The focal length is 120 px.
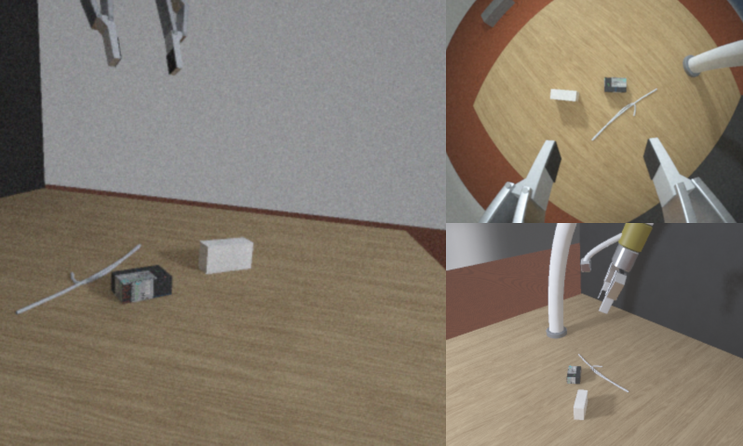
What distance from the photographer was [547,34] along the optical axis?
385mm

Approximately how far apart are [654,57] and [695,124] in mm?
318

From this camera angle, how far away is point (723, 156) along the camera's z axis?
0.956 feet

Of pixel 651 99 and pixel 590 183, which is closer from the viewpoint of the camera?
pixel 651 99

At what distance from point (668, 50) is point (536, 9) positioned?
182.5 cm

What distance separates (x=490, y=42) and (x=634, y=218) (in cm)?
263.9

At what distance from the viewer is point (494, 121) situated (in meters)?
0.43

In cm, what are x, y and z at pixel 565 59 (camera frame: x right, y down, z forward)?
(-10.1, -17.8, 39.0)

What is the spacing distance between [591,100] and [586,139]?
13.4cm

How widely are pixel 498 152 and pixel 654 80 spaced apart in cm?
207.9

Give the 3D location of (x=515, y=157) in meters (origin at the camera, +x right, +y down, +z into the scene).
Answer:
(-0.351, 0.199, 0.441)

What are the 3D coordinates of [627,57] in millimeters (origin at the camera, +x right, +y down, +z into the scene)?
(109, -183, 376)

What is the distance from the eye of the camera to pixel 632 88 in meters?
0.39

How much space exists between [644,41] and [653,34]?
0.172ft

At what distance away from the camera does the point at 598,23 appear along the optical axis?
37.0 cm

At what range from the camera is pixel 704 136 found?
38.0 cm

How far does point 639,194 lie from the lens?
421mm

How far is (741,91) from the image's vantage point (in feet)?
3.41

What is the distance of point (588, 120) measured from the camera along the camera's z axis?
40.4cm
